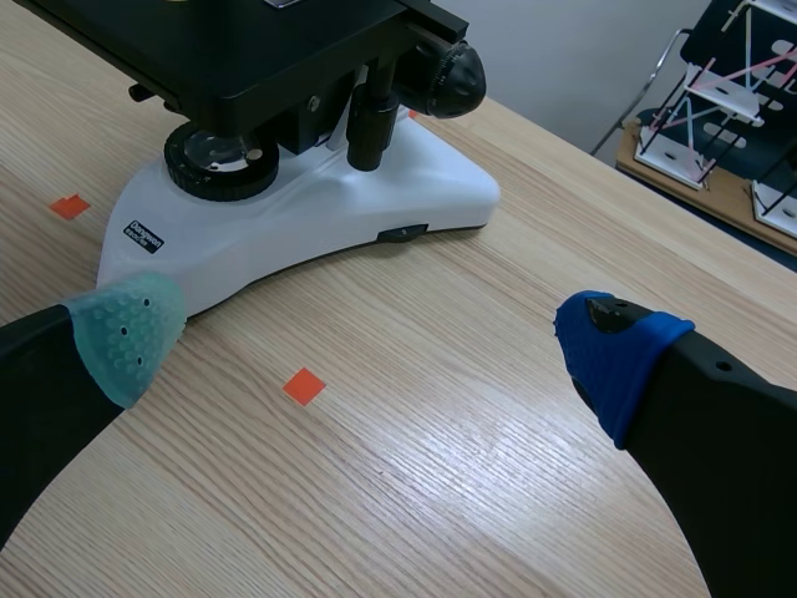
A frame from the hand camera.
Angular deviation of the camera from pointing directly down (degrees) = 36 deg
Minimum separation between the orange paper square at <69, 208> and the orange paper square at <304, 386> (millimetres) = 195 millimeters
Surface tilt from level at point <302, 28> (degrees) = 3 deg
